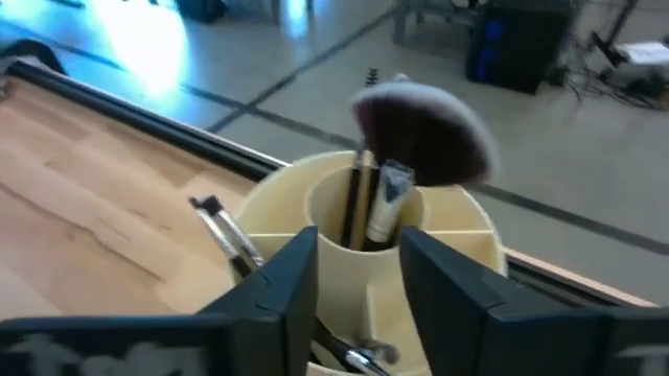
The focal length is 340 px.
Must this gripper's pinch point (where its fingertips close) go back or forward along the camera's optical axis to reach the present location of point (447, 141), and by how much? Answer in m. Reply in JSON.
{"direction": "forward", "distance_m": 0.038}

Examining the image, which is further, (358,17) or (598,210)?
(358,17)

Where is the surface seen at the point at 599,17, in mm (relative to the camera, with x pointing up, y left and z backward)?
(1505, -2398, -3023)

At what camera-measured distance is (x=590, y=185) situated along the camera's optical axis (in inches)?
62.86

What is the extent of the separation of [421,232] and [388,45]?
295.8 cm

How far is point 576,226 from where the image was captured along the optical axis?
141.8 centimetres

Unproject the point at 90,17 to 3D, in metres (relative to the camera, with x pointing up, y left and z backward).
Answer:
(1.641, 2.375, -3.294)

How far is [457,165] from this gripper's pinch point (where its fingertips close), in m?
0.07

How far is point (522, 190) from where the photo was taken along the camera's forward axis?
1.57 metres

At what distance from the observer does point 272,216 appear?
22.3 cm

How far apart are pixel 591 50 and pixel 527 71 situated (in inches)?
39.86

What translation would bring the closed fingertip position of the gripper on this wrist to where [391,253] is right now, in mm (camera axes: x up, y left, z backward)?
(-13, -16, -46)

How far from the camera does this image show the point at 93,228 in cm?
30.7

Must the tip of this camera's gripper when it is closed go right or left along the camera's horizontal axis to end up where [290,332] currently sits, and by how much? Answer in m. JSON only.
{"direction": "left", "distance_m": 0.018}

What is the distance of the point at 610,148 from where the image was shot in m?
1.80

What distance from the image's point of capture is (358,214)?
0.20 m

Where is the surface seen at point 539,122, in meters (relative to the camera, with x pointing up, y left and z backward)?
(0.364, -1.215, -1.979)

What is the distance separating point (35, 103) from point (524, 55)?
2.42m

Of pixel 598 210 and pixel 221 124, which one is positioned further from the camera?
pixel 221 124

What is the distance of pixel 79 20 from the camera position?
10.558ft

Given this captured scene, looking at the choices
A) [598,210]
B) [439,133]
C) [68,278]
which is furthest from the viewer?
[598,210]

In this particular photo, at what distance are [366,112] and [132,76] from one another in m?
2.74

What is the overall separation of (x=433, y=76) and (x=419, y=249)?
8.288ft

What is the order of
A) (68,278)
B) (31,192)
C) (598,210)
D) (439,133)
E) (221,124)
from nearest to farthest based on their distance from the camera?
1. (439,133)
2. (68,278)
3. (31,192)
4. (598,210)
5. (221,124)

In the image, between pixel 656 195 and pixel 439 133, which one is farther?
pixel 656 195

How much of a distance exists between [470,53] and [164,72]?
7.062ft

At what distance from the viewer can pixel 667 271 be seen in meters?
1.26
